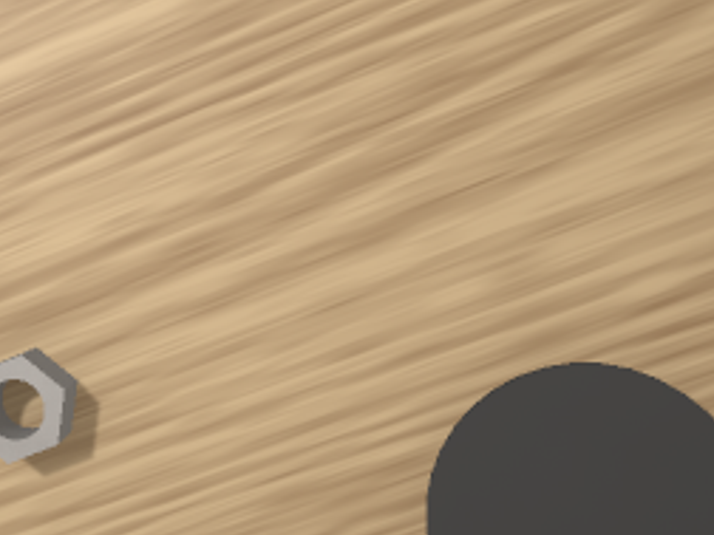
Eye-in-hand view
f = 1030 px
Depth to the coaster located at (590, 513), please. [cm]
=> About 35.3 centimetres.
Is the surface at (32, 324) in excess of 20 centimetres from the lens?
=> Yes.
i need the depth for the surface at (395, 213)
[cm]
=> About 34.8 centimetres.
The surface at (63, 83) to the coaster located at (590, 513), how far (cm)?
=> About 22.6 centimetres.
What distance is the surface at (364, 4) from the camera at (cm)?
=> About 34.3 centimetres.
What's the length of the vector from the surface at (661, 137) to the surface at (364, 4) (cm)?
=> About 10.5 centimetres.
